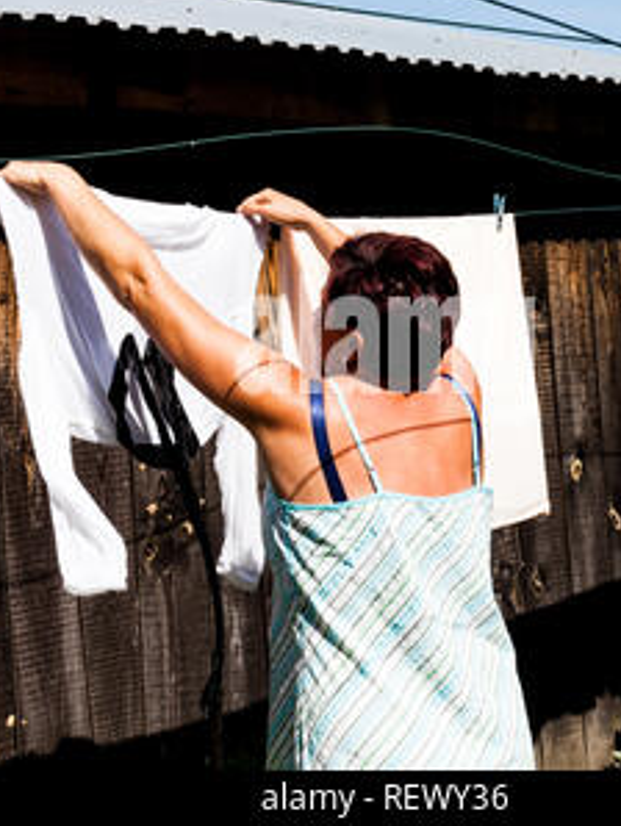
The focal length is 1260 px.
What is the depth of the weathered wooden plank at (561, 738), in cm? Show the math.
Opposite edges: (564, 715), (564, 770)
True size ≈ 26.4 cm
Size in pixels = 770 − 715 = 55 px
Distance from the camera = focal length × true size ÷ size in pixels = 1260 × 26.4 ÷ 55 = 604.8 cm
